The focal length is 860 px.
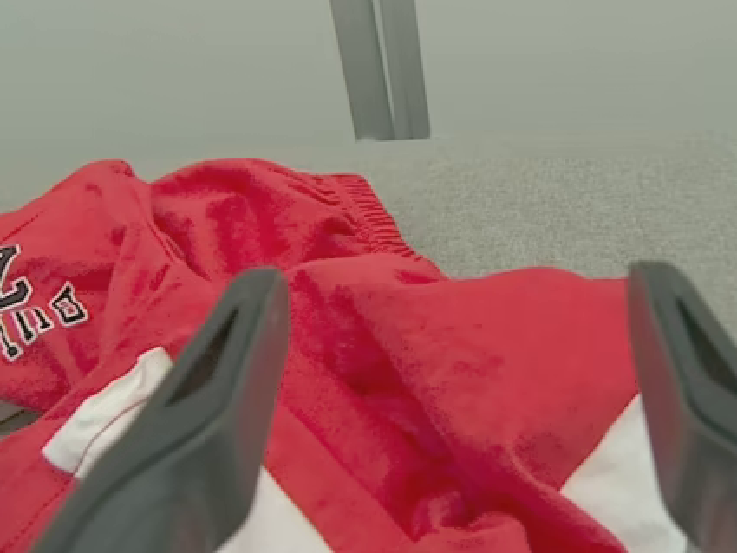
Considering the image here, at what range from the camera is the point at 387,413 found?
250 millimetres

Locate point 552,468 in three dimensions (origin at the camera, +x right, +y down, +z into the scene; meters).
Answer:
(0.045, 0.047, 0.210)

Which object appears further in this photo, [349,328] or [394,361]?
[349,328]

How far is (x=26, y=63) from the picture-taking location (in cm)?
84.5

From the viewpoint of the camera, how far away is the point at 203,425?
0.09 m

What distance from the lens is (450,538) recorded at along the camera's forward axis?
20.1 centimetres

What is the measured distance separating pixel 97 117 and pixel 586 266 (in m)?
0.65

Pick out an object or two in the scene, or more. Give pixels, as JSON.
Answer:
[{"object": "shorts", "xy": [427, 418]}]

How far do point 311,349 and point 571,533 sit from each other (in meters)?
0.10

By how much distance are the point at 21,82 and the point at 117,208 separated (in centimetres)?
60.5

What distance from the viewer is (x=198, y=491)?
8.3cm

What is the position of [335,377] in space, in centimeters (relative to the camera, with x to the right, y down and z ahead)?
(-0.9, 3.0, 25.8)

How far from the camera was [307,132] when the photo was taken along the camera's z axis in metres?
0.83

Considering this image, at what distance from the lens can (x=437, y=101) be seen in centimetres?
78.2

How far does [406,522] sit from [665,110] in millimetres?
608

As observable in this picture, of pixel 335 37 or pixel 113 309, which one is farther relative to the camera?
pixel 335 37

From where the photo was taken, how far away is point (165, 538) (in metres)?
0.07
